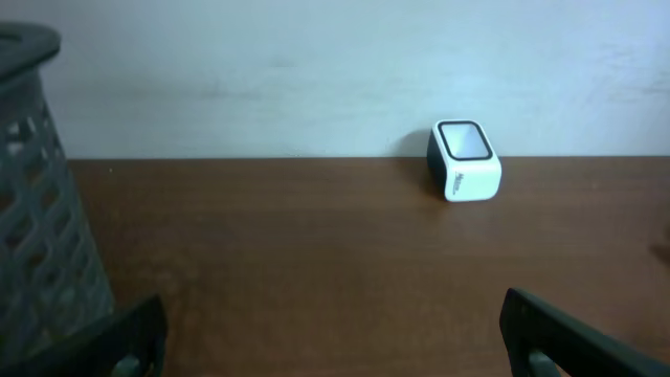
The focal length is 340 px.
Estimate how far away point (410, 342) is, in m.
0.348
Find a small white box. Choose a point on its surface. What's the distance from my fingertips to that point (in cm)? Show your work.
Where the fingertips would meet: at (333, 309), depth ≈ 9.5 cm
Small white box: at (464, 162), depth ≈ 51.4 cm
Ahead = object depth − fingertip depth = 51.4 − 9.5 = 41.9 cm
Right of the fingertips ≈ 19.3 cm
Down from the fingertips ≈ -7.4 cm
Total distance = √(ahead² + right² + down²) = √(41.9² + 19.3² + (-7.4)²) = 46.7 cm
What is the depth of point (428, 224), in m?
0.496
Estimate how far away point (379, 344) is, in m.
0.347
